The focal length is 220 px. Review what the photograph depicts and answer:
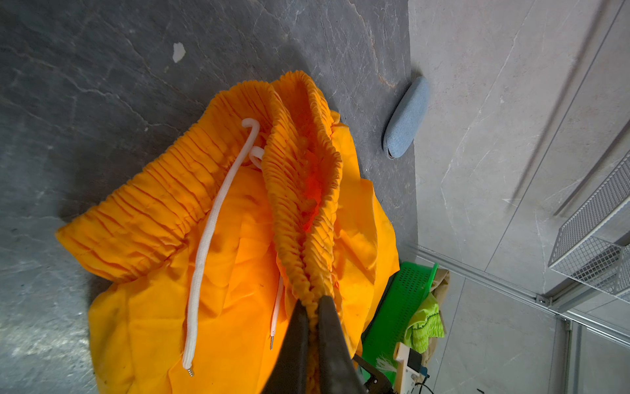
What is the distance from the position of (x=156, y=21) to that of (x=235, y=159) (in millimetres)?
75

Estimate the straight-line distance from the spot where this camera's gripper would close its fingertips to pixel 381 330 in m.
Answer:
0.583

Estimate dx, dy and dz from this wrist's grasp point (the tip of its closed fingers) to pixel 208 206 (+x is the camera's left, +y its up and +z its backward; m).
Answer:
(0.062, 0.040, -0.036)

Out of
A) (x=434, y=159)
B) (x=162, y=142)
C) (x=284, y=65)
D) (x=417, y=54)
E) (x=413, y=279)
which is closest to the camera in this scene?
(x=162, y=142)

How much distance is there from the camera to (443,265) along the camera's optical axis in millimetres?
895

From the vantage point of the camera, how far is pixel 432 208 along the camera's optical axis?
27.51 inches

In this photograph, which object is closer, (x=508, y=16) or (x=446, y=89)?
(x=508, y=16)

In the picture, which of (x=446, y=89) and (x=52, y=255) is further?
(x=446, y=89)

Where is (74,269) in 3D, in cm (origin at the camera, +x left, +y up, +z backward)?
(12.2, -3.9, -11.2)

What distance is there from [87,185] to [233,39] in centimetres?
11.4

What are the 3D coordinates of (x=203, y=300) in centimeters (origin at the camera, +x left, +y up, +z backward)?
(7.1, -6.8, -14.1)

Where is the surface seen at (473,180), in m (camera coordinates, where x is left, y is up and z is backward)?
(-0.382, 0.016, -0.531)

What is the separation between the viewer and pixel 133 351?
12.1 cm

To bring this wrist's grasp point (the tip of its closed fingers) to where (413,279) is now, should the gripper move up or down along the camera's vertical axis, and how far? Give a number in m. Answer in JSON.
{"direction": "down", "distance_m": 0.198}

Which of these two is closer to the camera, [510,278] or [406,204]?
[406,204]

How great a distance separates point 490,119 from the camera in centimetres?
40.9

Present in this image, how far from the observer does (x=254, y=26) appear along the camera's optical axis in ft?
0.509

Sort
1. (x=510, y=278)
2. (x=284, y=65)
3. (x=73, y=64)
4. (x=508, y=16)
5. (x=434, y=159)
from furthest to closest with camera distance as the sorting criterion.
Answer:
(x=510, y=278), (x=434, y=159), (x=508, y=16), (x=284, y=65), (x=73, y=64)

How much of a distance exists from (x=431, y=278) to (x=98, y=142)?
70.9 cm

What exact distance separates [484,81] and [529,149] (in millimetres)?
159

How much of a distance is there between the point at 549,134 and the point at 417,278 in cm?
43.0

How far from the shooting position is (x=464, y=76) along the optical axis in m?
0.381

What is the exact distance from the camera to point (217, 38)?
0.139m

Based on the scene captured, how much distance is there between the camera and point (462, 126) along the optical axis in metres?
0.447

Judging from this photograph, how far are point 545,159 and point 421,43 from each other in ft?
1.011

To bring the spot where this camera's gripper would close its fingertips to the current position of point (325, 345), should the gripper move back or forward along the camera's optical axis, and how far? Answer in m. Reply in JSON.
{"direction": "back", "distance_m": 0.024}

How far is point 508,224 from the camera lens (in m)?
0.581
